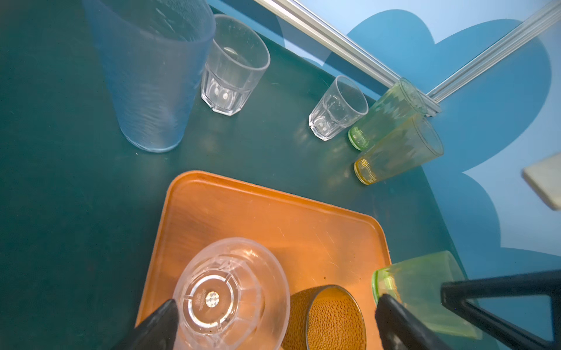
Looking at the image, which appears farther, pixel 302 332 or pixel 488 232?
pixel 488 232

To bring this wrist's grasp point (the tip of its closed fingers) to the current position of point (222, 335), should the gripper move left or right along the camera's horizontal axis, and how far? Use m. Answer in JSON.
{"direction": "left", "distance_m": 0.051}

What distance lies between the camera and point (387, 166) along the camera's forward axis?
38.3cm

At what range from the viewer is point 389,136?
0.364 meters

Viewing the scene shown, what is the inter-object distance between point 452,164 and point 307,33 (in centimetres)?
57.8

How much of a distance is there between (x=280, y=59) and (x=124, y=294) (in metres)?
0.476

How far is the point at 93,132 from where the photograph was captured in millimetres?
205

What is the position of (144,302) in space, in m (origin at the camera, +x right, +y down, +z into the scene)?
(-0.115, 0.089, 0.171)

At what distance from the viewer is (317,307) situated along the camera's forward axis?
22.2cm

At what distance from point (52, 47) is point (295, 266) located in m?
0.365

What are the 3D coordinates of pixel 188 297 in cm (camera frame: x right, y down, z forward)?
(-8.4, 9.3, 18.8)

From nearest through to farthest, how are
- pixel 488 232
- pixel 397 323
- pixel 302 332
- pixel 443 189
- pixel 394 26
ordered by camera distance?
pixel 397 323 → pixel 302 332 → pixel 394 26 → pixel 488 232 → pixel 443 189

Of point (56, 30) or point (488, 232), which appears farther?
point (488, 232)

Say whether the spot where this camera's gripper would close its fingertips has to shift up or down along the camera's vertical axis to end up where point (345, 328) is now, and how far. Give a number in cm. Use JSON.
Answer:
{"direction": "down", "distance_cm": 7.8}

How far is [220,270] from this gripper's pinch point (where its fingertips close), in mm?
130

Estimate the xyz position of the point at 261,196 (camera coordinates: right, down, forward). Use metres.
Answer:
(-0.022, 0.005, 0.279)

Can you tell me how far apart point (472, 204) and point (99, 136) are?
839 mm

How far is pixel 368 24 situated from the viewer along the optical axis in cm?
47.0

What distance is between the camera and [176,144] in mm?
243

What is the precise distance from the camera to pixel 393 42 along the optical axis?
1.691 ft

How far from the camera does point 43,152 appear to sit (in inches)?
7.03

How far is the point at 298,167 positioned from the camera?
34.4 centimetres

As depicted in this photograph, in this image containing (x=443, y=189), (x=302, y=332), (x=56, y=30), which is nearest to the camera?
(x=302, y=332)

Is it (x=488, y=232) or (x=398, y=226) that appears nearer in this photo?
(x=398, y=226)

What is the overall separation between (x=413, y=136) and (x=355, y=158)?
132 mm

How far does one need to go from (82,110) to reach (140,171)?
0.083m

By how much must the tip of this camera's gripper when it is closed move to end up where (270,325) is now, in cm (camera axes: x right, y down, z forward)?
(-0.4, 4.6, 5.9)
